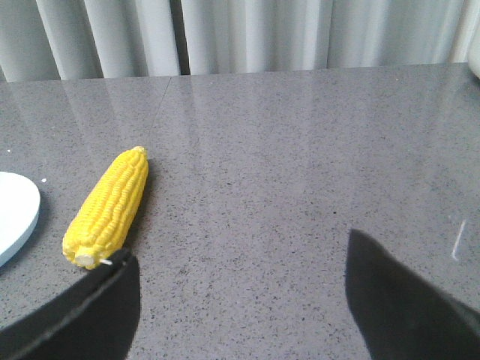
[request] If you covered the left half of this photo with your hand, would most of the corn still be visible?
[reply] no
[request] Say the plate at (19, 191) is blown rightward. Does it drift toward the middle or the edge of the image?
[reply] the middle
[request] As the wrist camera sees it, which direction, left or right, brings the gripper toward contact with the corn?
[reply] left
